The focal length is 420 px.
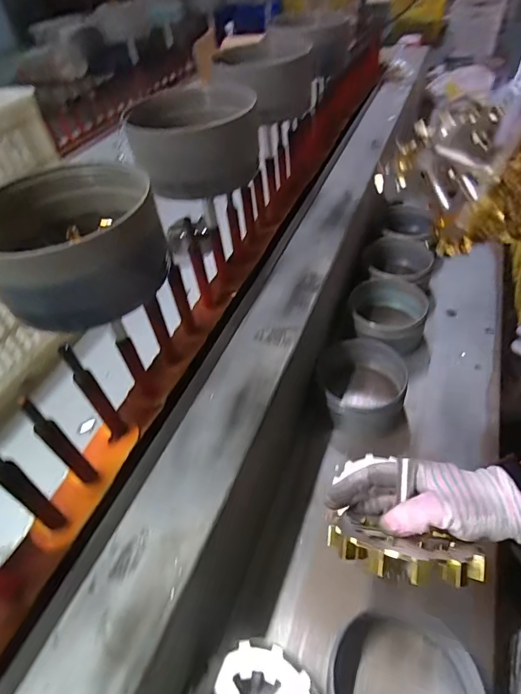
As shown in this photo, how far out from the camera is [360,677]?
18.01 inches

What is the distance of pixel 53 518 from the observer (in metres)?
0.35

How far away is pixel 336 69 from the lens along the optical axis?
80.2 centimetres

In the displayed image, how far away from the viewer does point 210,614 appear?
1.379ft

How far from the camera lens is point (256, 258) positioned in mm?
634

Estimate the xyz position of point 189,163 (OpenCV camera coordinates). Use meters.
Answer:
(-0.068, -0.175, 0.395)

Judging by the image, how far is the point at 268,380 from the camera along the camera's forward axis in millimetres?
497

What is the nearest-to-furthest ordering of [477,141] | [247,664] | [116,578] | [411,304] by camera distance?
[116,578], [247,664], [477,141], [411,304]

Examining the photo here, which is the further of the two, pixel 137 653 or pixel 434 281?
pixel 434 281

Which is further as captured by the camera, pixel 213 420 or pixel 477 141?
pixel 477 141

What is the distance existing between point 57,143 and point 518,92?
3.419 ft

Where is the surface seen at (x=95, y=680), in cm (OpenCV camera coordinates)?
(-12.1, 24.6, 30.6)

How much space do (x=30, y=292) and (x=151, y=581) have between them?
0.25 metres

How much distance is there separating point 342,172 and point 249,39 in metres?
0.74

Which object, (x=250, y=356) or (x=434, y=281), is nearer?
(x=250, y=356)

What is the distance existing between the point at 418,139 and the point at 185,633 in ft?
1.91

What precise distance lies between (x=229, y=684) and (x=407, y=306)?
26.15 inches

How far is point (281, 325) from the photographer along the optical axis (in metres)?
0.56

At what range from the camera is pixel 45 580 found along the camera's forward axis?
1.115ft

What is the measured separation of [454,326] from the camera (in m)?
0.78

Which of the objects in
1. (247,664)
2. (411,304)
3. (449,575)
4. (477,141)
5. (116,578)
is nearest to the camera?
(449,575)

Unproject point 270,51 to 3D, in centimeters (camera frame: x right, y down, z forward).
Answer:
(1.5, -43.6, 61.4)

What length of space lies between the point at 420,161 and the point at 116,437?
18.75 inches
